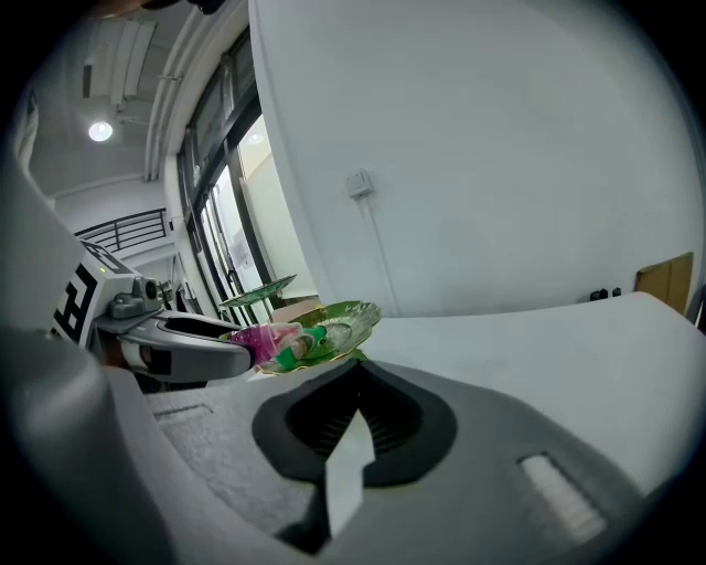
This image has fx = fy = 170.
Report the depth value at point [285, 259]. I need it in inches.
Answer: 54 inches
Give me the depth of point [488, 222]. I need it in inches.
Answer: 16 inches
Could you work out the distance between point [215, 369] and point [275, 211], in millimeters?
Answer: 1426 millimeters
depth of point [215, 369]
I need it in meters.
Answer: 0.09 meters
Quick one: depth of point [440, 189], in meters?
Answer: 0.45 meters
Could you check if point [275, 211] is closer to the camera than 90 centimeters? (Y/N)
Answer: N
